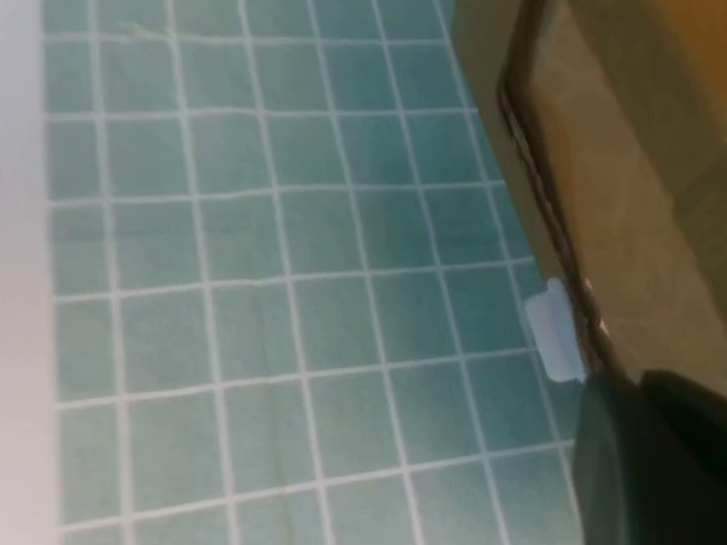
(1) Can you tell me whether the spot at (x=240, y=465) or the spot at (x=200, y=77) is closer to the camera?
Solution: The spot at (x=240, y=465)
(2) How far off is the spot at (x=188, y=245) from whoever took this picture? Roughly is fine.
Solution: 354 mm
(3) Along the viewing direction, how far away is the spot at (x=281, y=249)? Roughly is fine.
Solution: 369 mm
